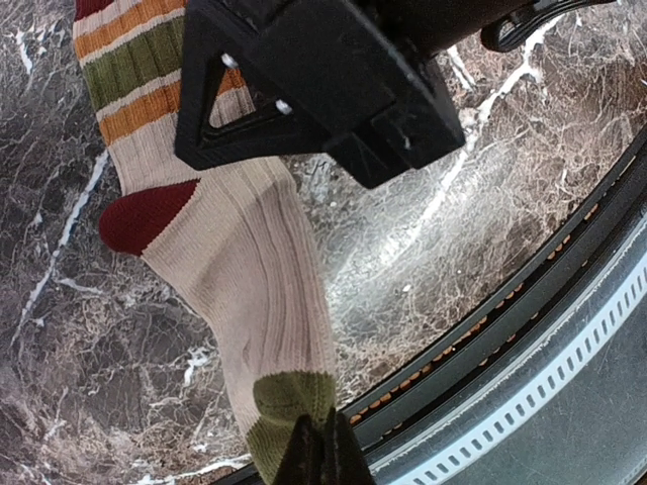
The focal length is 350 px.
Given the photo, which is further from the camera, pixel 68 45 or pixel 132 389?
pixel 132 389

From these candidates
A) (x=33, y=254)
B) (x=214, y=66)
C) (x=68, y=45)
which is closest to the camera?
(x=214, y=66)

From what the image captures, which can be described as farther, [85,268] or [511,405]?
[511,405]

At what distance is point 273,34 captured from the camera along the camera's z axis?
0.051 m

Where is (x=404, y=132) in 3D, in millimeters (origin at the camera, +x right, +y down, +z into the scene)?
(18, -22, 65)

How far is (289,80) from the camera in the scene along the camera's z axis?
2.32 inches

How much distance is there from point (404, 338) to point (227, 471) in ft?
0.532

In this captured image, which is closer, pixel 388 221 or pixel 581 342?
pixel 388 221

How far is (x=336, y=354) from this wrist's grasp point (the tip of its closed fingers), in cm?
10.8

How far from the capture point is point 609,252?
0.201 meters

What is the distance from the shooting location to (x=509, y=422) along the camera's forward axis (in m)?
0.219

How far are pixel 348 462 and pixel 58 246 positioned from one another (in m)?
0.204

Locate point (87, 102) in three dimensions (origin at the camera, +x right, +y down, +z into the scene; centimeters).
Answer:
(-13.2, -8.2, 15.9)

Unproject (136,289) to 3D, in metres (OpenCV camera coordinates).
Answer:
(-0.103, 0.026, 0.183)

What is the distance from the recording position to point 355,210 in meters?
0.182

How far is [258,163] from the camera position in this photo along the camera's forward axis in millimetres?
168

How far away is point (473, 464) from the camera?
0.224 meters

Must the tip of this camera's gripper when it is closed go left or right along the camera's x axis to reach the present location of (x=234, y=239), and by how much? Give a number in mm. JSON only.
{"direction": "left", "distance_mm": 42}

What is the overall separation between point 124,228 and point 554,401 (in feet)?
1.089

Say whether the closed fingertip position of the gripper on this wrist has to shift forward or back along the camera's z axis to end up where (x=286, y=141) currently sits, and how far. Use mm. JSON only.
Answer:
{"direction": "forward", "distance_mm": 19}

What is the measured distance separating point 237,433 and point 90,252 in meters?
0.150

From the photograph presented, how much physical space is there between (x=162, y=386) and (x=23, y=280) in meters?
0.120

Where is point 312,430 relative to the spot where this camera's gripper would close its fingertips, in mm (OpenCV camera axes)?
(-3, -6, -13)

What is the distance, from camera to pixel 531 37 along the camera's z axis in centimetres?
16.8

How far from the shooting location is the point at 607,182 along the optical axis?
0.190 metres

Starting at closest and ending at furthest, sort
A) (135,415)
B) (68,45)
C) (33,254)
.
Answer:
(68,45)
(33,254)
(135,415)

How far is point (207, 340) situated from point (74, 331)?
0.095 meters
